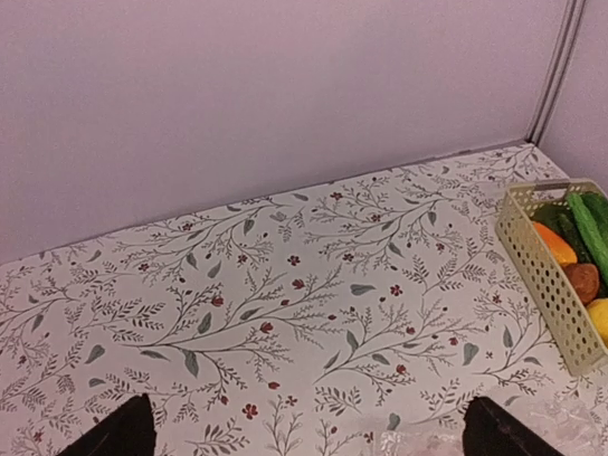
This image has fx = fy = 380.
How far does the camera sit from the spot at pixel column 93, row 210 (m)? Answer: 0.517
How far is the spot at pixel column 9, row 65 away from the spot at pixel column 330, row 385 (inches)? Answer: 20.9
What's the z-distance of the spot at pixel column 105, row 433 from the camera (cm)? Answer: 7.1
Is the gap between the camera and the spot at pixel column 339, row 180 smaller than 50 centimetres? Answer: no
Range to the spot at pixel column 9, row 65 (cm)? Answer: 33.3
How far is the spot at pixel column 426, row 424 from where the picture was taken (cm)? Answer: 35.6
